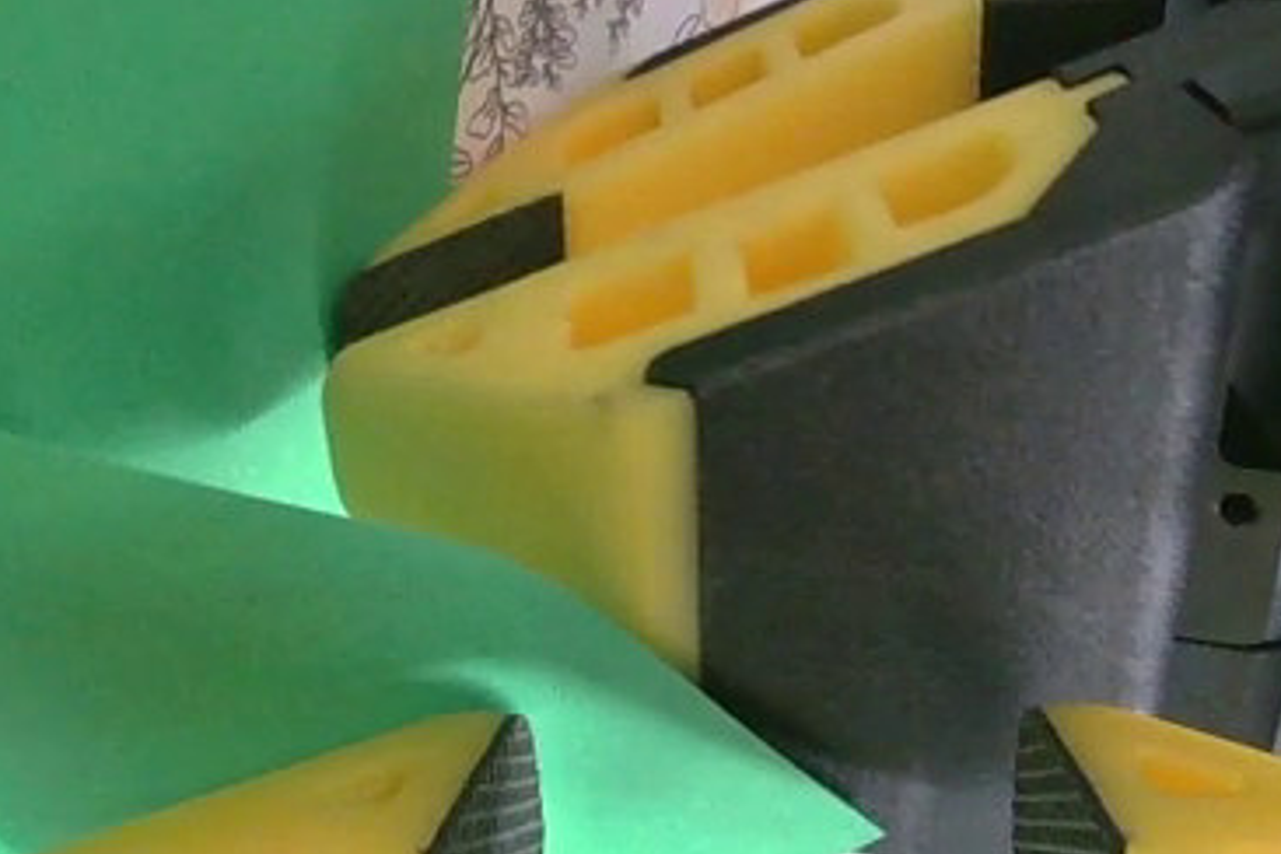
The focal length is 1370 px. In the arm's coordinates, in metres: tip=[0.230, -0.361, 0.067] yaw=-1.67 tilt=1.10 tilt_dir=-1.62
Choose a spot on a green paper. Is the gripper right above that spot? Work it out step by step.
Green paper: at (96, 642)
Spot straight below the gripper: (776, 767)
Error right in the image ≈ -0.024 m
Error up in the image ≈ 0.016 m
Image right, in the arm's axes = (cos(yaw), sin(yaw)) = (cos(-1.67), sin(-1.67)) = (-0.099, -0.995)
Image up, in the arm's axes = (-sin(yaw), cos(yaw)) = (0.995, -0.099)
Move = error right × image right + error up × image up = -0.024 × (-0.099, -0.995) + 0.016 × (0.995, -0.099) = (0.018, 0.022) m
Goal = tip + move = (0.230, -0.361) + (0.018, 0.022) = (0.248, -0.339) m
Length of the move = √(0.018² + 0.022²) = 0.028 m
Lined up (within 0.02 m)? 0.028 ≥ 0.02, so no
